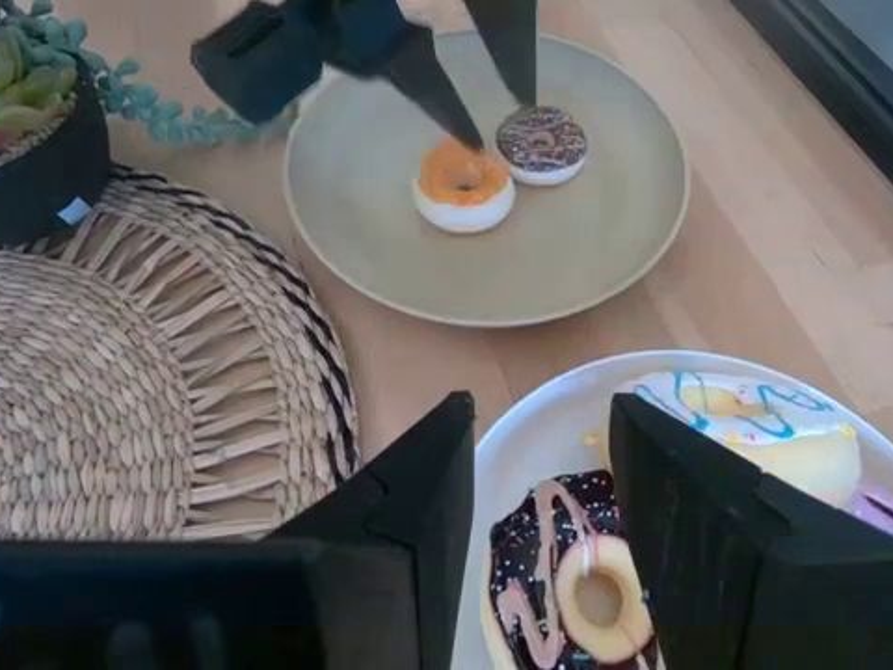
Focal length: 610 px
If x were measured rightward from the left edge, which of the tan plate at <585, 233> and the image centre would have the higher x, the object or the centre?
the object
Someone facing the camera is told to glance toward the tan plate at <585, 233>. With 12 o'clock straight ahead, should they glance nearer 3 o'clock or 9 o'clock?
9 o'clock
